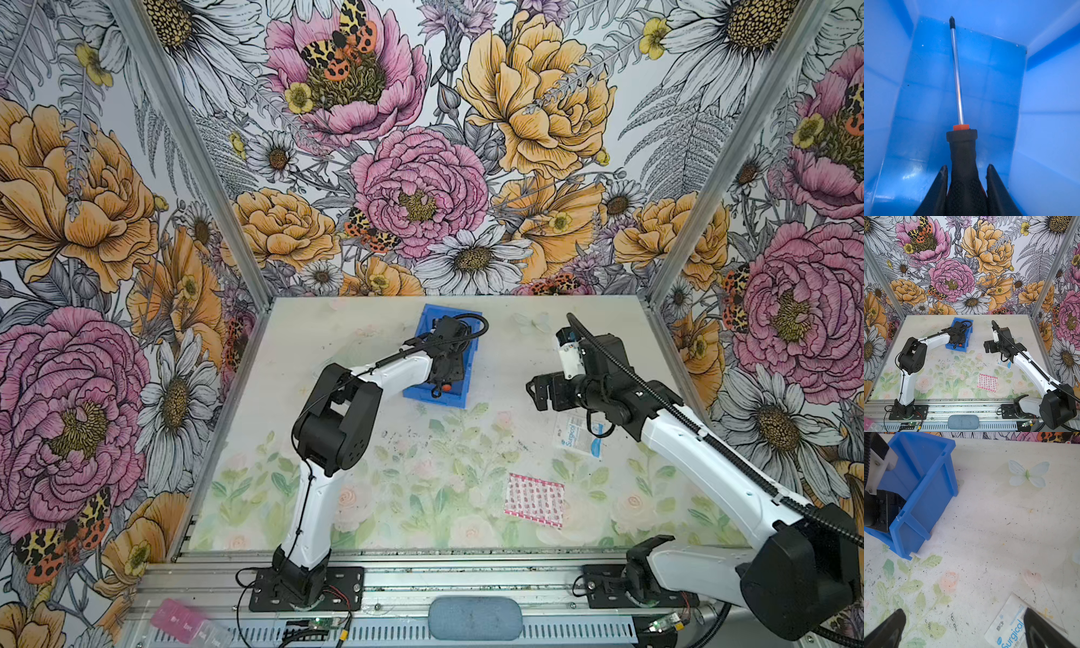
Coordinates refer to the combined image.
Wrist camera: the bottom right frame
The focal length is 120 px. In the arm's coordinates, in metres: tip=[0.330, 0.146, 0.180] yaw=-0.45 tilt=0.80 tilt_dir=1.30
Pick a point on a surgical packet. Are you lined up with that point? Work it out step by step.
Surgical packet: pixel (1007, 626)
Going straight down, the gripper lands at: (977, 597)
Gap right in the image: about 0.055 m
Gap up in the image: about -0.047 m
Image right, in the arm's axes = (cos(yaw), sin(yaw)) = (cos(-0.45), sin(-0.45)) = (0.900, -0.435)
Image up, in the arm's axes = (-sin(yaw), cos(yaw)) = (0.435, 0.900)
Move = gap right * image right + gap up * image up = 0.055 * (0.900, -0.435) + (-0.047) * (0.435, 0.900) = (0.029, -0.066) m
Goal = tip + move = (0.330, 0.146) + (0.029, -0.066) = (0.359, 0.080) m
Length of the move = sqrt(0.029^2 + (-0.066)^2) = 0.072 m
Lined up (within 0.02 m)? 0.072 >= 0.02, so no
